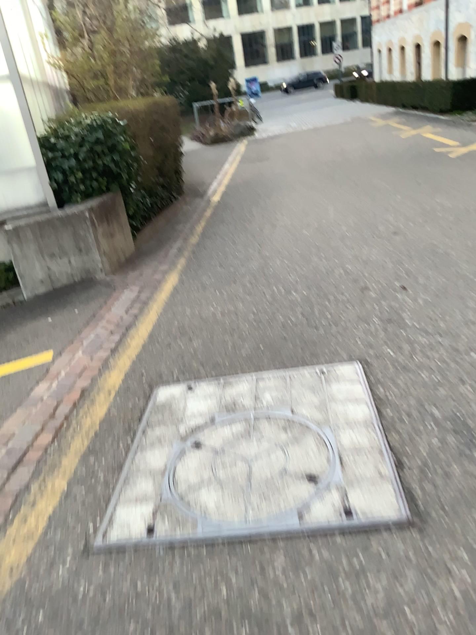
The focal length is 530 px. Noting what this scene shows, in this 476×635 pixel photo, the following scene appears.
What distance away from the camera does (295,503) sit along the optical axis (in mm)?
1858

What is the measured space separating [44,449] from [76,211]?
9.31ft

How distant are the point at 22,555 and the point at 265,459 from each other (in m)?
0.95

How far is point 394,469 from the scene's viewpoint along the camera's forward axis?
6.38 feet

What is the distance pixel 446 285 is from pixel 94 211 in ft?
10.3

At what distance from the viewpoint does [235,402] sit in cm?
254

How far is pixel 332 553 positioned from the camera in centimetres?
165

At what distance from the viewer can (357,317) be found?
325 cm

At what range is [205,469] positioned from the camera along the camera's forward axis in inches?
83.3

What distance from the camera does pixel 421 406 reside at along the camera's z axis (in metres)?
2.27

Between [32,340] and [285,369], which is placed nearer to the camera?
[285,369]

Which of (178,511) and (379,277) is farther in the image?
(379,277)

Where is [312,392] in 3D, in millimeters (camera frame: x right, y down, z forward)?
(361, 388, 2520)

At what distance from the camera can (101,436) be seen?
248cm

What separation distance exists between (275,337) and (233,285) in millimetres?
1112

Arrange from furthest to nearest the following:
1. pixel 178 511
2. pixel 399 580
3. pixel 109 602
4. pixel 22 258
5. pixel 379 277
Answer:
pixel 22 258 > pixel 379 277 > pixel 178 511 > pixel 109 602 > pixel 399 580

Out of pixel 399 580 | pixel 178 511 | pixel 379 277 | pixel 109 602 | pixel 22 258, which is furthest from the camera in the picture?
pixel 22 258

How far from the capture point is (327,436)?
2.18 metres

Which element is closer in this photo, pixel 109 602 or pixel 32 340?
pixel 109 602

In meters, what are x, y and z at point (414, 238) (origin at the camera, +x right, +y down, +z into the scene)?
(1.51, -0.62, 4.51)

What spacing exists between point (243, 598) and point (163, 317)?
2.48 metres

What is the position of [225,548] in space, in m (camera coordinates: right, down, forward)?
(-0.04, 0.78, 1.74)

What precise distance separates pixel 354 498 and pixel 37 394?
190cm
